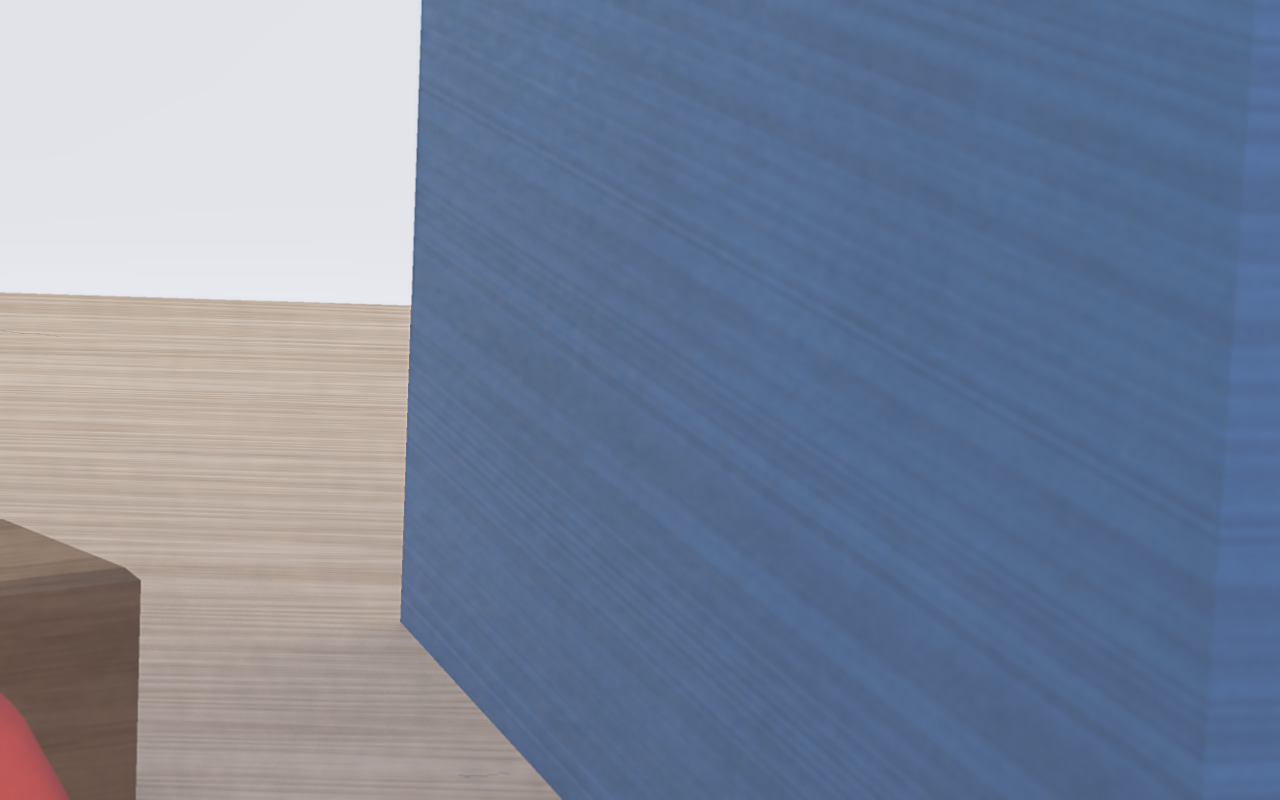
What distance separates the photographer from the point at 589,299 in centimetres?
56.3

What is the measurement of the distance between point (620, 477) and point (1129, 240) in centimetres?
16.8

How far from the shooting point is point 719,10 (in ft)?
1.667

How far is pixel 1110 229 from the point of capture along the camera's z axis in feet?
1.292

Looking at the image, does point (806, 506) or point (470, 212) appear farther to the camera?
point (470, 212)

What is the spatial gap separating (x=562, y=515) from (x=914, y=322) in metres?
0.139

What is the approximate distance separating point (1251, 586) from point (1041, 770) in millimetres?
45

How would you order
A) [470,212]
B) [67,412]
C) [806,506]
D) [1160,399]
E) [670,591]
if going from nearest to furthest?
1. [1160,399]
2. [806,506]
3. [670,591]
4. [470,212]
5. [67,412]

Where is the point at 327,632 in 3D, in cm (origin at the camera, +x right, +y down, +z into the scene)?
(-4.5, 3.3, 66.1)

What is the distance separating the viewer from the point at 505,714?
607 mm

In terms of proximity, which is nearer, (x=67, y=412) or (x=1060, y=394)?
(x=1060, y=394)

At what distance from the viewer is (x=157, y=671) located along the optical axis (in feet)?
2.081

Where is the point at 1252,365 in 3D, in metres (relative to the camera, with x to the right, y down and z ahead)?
(0.049, -0.003, 0.369)

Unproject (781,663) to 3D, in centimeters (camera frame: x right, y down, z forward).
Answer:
(1.5, 2.8, 48.7)

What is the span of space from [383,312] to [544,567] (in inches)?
13.95

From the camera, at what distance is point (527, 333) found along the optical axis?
23.38 inches

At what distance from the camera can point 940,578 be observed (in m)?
0.437

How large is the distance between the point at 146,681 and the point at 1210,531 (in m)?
0.281

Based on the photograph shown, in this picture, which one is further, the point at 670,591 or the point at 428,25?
the point at 428,25

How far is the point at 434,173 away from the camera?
64.6 centimetres

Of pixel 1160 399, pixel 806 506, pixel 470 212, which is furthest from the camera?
pixel 470 212

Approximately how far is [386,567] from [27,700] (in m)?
0.166

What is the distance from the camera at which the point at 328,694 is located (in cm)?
62.6
